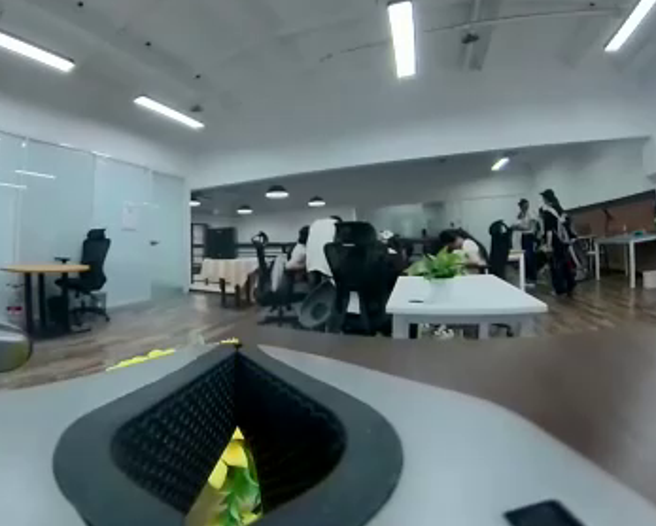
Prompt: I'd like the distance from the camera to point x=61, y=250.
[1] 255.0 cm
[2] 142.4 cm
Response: 1

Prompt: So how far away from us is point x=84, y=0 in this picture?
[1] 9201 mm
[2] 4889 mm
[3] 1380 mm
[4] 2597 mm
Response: 3

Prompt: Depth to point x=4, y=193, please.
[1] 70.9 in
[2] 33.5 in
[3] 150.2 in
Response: 1

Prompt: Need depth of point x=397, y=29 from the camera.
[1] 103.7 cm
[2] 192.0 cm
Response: 2

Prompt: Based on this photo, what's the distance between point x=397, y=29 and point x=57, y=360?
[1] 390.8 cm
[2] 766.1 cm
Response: 1

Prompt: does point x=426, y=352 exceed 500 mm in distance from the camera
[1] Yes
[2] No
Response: 1

